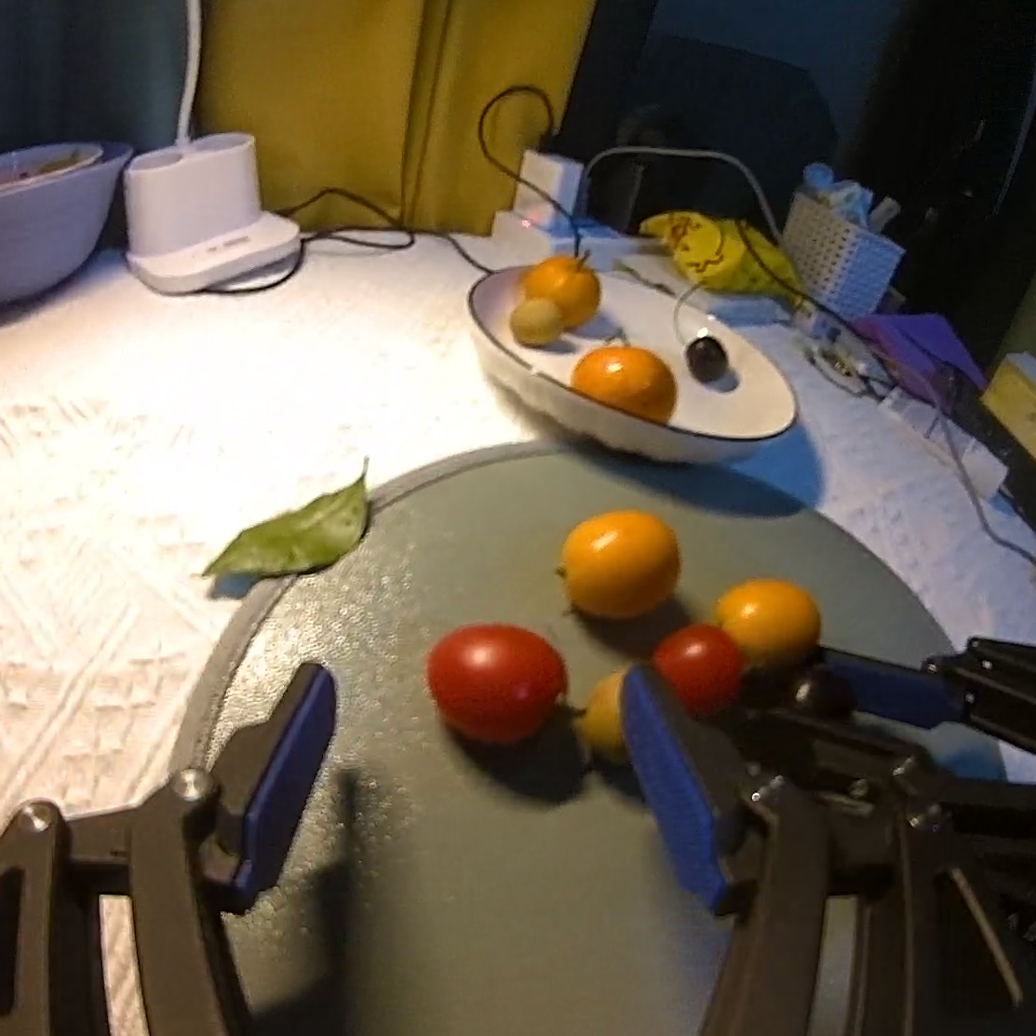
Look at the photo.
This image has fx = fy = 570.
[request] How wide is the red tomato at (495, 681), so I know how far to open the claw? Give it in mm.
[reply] That'd be about 32 millimetres.
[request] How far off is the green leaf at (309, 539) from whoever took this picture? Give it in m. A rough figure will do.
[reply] I'd estimate 0.17 metres.
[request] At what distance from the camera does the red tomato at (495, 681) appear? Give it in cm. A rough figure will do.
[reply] 12 centimetres from the camera.
